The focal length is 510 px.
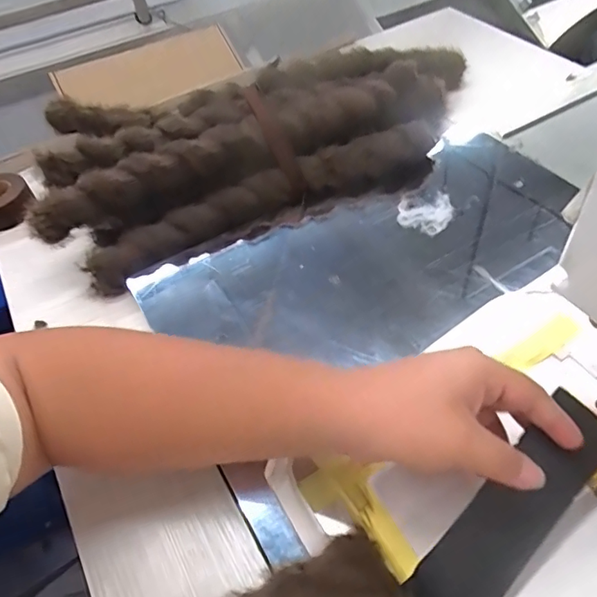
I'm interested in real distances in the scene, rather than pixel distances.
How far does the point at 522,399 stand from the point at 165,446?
240mm

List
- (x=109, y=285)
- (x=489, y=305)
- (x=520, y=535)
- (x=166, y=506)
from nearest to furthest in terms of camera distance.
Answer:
(x=520, y=535), (x=166, y=506), (x=489, y=305), (x=109, y=285)

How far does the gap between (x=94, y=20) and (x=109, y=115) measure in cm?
41.6

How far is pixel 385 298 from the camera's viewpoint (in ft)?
1.554

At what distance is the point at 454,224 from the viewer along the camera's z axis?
52.5 cm

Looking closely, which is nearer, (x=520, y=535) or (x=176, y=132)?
(x=520, y=535)

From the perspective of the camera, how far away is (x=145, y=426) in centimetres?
35.4

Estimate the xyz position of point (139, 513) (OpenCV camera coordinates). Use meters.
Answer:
(-0.120, 0.161, 0.382)

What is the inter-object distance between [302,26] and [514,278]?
0.935 m

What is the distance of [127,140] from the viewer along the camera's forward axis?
0.547 m

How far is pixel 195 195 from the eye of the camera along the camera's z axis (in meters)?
0.548

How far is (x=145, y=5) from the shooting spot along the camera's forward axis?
93.1cm

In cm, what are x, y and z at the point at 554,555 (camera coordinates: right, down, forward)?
(16.3, 16.4, 32.4)

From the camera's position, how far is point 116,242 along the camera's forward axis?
0.539 m

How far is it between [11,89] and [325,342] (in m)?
0.903

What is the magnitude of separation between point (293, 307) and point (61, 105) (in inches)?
18.75

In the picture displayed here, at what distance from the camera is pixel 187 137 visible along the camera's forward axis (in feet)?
1.786

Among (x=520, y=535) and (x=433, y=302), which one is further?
(x=433, y=302)

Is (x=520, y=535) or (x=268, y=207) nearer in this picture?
(x=520, y=535)

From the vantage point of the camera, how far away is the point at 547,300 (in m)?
0.451

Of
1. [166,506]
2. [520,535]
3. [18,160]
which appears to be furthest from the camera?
[18,160]

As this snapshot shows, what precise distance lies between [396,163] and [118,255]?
316mm

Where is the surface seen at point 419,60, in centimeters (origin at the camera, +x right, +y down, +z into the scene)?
(15.1, -29.9, 63.8)
